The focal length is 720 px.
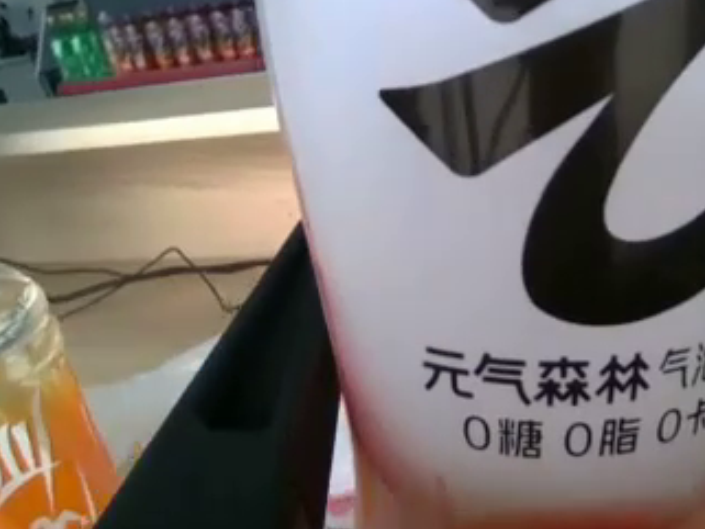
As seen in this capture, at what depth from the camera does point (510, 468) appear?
8.1 cm

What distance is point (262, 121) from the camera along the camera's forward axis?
564 millimetres

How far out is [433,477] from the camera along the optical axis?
86 mm

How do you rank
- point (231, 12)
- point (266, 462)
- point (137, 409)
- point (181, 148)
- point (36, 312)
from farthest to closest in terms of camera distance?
1. point (231, 12)
2. point (181, 148)
3. point (137, 409)
4. point (36, 312)
5. point (266, 462)

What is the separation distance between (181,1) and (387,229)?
2431mm

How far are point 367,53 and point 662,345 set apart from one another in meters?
0.04

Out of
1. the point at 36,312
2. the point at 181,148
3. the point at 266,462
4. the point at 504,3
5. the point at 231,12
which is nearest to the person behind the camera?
the point at 504,3

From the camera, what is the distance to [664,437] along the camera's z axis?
0.08m

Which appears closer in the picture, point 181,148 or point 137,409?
point 137,409

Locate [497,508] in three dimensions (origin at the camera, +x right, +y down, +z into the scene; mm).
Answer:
(17, 29, 85)

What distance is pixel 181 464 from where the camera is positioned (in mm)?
78

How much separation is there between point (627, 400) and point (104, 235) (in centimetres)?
78.2

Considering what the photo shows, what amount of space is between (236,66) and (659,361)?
7.252ft

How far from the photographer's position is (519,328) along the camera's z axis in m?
0.07

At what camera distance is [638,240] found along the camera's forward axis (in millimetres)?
63

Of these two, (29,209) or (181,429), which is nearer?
(181,429)

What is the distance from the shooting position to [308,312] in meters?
0.10

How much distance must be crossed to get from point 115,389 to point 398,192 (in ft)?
1.47

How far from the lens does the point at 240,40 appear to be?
7.034ft

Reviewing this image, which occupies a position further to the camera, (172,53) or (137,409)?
(172,53)

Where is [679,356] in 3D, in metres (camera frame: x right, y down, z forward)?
(0.034, 0.010, 0.071)

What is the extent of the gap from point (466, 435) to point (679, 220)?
0.03 m

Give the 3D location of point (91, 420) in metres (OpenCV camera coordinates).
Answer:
(-0.115, 0.070, 0.351)
